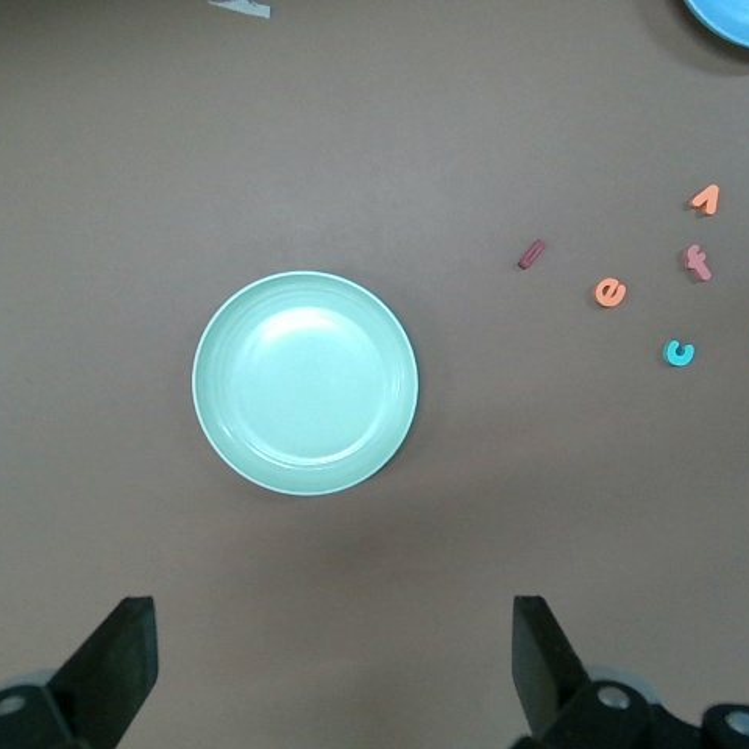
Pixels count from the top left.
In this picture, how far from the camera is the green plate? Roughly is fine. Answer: Approx. 0.55 metres
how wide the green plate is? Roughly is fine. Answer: Approx. 0.20 metres
